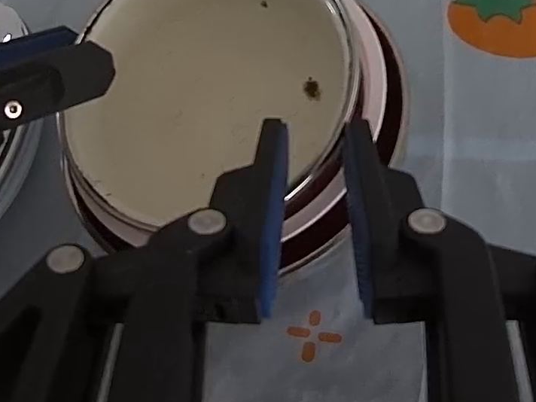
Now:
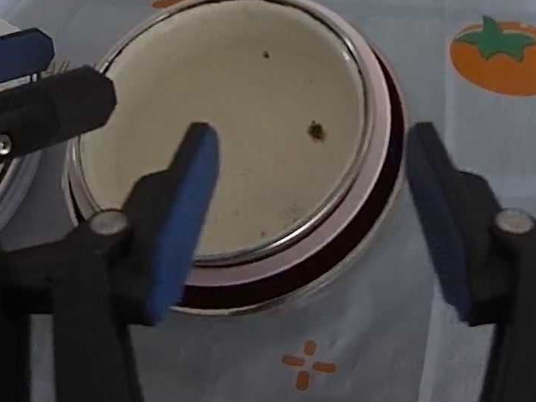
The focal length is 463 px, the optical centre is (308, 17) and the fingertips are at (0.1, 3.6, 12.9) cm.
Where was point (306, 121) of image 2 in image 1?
[303, 78]
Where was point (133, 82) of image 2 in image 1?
[118, 38]
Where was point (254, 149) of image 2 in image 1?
[251, 108]
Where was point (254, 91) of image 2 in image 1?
[244, 46]
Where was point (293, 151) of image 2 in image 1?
[291, 110]
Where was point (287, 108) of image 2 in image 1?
[279, 65]
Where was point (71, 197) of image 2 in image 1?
[70, 176]
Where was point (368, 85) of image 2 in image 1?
[353, 36]
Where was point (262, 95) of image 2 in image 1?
[253, 50]
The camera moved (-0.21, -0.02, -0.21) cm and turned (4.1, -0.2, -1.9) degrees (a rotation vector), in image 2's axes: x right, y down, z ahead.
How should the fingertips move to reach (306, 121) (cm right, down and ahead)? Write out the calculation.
Match in image 1: (303, 78)
Lens distortion: small
Corrected for the turn = (303, 78) rotated by (-4.1, 0.2, 1.9) degrees = (302, 112)
Shift in y = 112 - 121 = -9 px, too small to triangulate
Depth: about 17.8 cm
Right of the camera = (x - centre x) * depth / focal length = (306 - 308) * 17.8 / 463 = -0.1 cm
Down from the camera = (y - centre y) * depth / focal length = (121 - 17) * 17.8 / 463 = 4.0 cm
From the fingertips = (right, down, depth) - fingertips = (-0.1, 4.0, 17.8) - (0.1, 3.6, 12.9) = (-0.2, 0.4, 4.9) cm
If I closed now, would that point be between the fingertips? no
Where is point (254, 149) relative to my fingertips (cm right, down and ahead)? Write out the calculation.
Match in image 1: (251, 108)
Lens distortion: small
Corrected for the turn = (251, 108) rotated by (-4.1, 0.2, 1.9) degrees = (248, 141)
Shift in y = 141 - 149 = -8 px, too small to triangulate
Depth: about 18.1 cm
Right of the camera: about -2.2 cm
Down from the camera: about 5.3 cm
From the fingertips = (right, down, depth) - fingertips = (-2.2, 5.3, 18.1) - (0.1, 3.6, 12.9) = (-2.3, 1.7, 5.2) cm
If I closed now, would that point be between the fingertips? no
